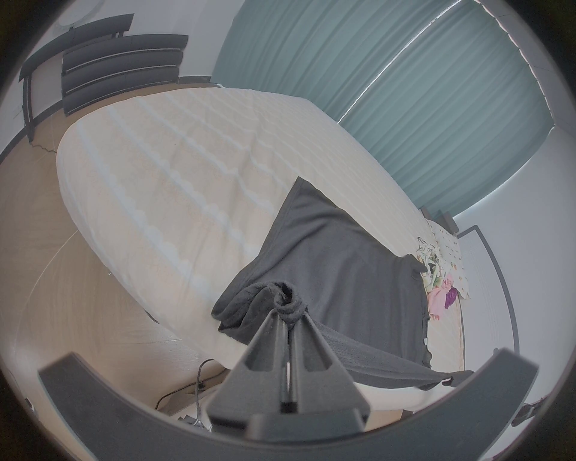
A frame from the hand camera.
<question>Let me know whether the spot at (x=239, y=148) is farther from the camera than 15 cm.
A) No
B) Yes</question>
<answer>B</answer>
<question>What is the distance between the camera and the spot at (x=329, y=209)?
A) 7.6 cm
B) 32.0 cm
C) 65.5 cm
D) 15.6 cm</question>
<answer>B</answer>
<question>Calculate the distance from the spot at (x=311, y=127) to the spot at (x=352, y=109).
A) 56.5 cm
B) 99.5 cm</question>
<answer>B</answer>
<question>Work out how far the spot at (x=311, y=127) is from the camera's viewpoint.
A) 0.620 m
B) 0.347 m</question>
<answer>A</answer>
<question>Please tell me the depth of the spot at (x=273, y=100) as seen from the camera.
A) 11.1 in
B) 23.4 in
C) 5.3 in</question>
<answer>B</answer>
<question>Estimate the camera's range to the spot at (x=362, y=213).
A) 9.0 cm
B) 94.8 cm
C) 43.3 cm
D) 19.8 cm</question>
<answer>C</answer>
